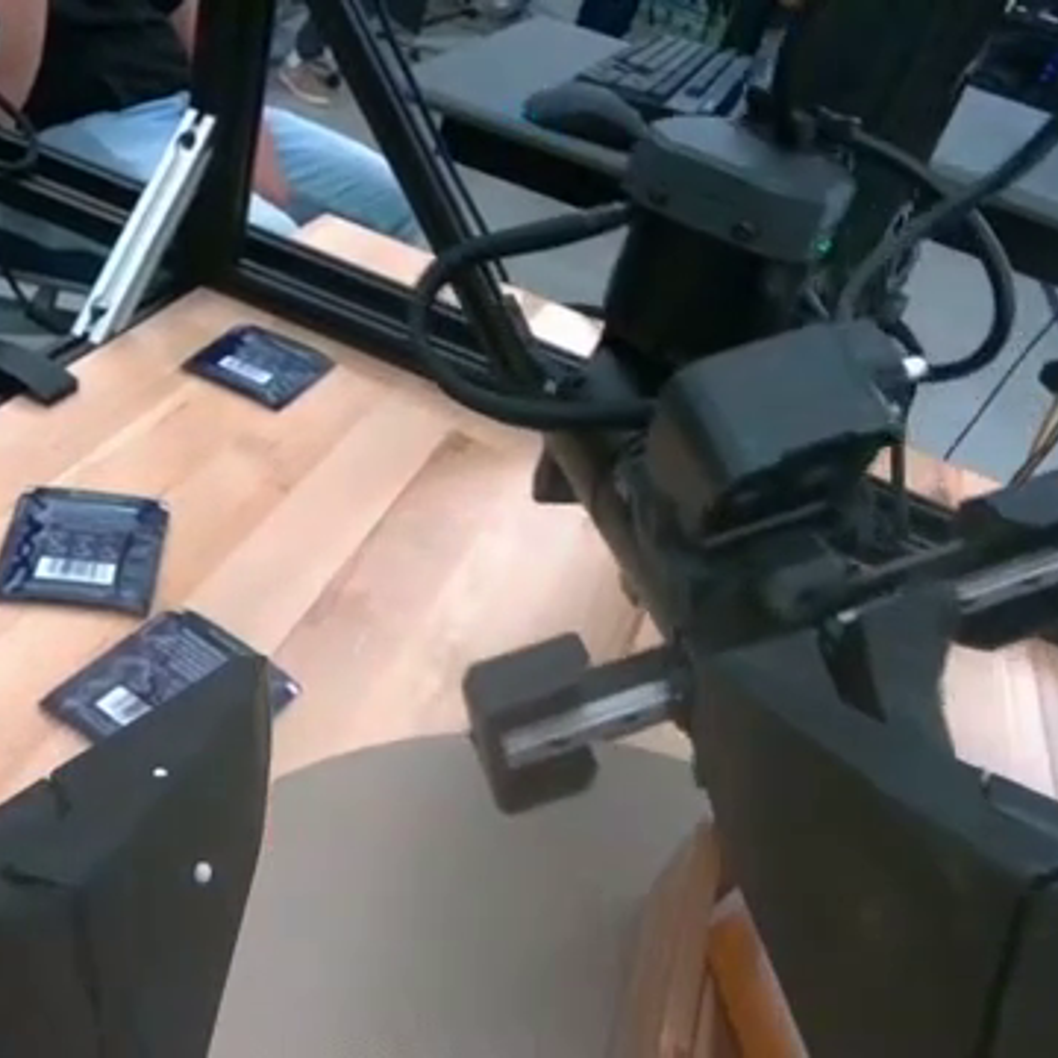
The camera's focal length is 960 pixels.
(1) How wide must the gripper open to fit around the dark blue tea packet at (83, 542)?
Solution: Roughly 6.5cm.
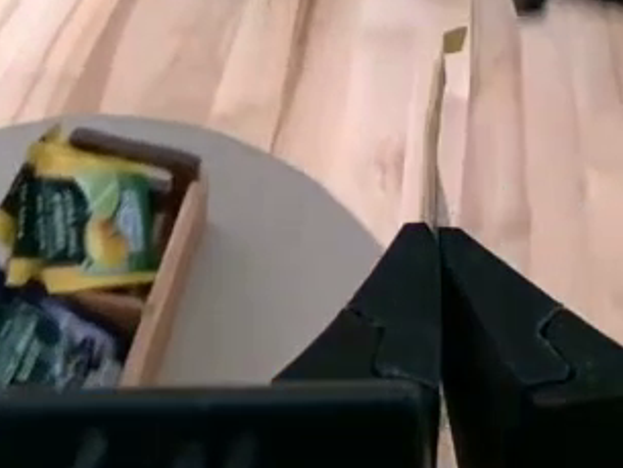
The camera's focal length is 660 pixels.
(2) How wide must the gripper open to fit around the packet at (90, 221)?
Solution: Roughly 7.7cm.
